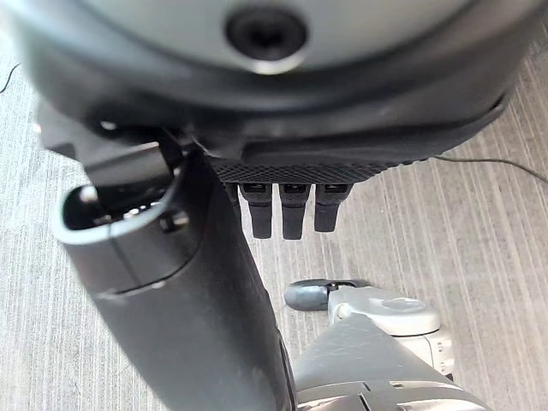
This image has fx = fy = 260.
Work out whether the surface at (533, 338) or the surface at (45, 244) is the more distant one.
surface at (45, 244)
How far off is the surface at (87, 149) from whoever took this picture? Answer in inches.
1.9
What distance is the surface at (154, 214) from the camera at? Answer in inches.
1.7
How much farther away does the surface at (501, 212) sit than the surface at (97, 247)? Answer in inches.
20.3
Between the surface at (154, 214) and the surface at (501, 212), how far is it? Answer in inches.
28.6
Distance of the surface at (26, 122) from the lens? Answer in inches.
36.2
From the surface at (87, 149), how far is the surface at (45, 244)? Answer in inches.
36.0
